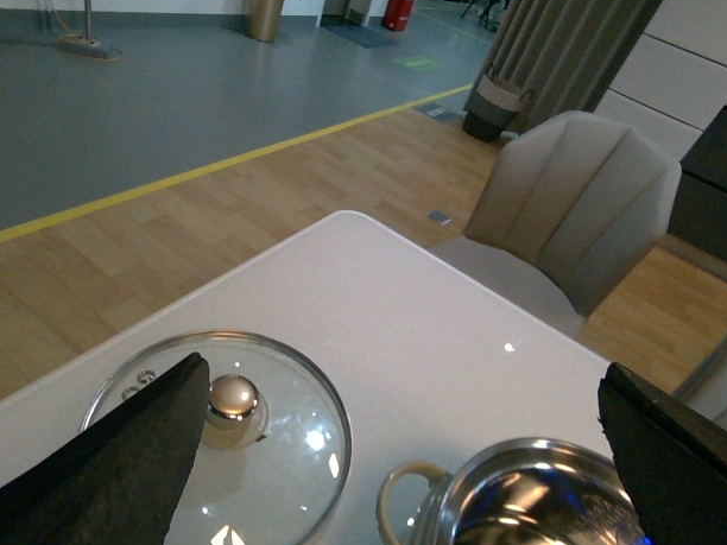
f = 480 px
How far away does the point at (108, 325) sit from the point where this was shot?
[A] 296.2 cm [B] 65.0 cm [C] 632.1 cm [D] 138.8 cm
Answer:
[D] 138.8 cm
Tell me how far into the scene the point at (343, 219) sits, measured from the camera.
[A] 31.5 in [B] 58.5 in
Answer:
[A] 31.5 in
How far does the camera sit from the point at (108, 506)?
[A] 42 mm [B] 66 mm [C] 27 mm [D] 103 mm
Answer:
[B] 66 mm
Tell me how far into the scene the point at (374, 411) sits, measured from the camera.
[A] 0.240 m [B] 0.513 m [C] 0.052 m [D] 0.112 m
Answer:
[B] 0.513 m
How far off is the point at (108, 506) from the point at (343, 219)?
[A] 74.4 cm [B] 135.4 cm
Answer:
[A] 74.4 cm
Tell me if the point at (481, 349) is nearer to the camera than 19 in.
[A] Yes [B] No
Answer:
[B] No
